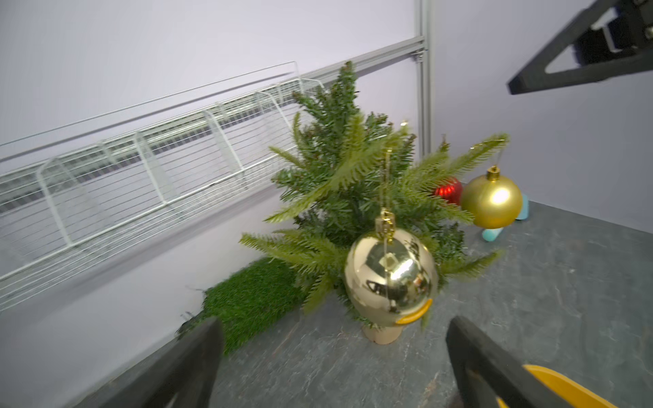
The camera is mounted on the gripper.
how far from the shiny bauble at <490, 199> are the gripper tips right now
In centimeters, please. 22.9
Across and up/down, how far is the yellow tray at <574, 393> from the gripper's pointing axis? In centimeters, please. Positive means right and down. (28.0, 21.3)
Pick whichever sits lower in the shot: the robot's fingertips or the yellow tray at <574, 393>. the yellow tray at <574, 393>
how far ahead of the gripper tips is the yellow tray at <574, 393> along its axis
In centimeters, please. 7.7
